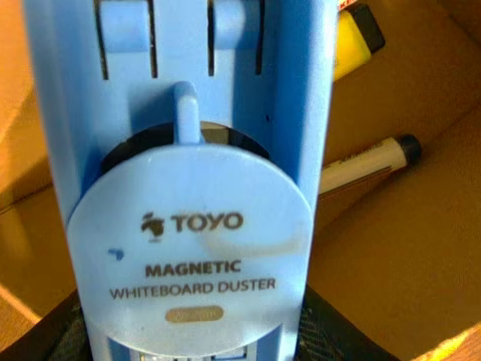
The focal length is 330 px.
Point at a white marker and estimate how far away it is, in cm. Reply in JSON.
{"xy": [395, 151], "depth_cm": 16.4}
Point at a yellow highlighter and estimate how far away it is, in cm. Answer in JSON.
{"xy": [360, 36], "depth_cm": 15.1}
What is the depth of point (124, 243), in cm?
6.3
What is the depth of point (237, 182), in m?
0.061
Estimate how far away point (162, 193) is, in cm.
6.0
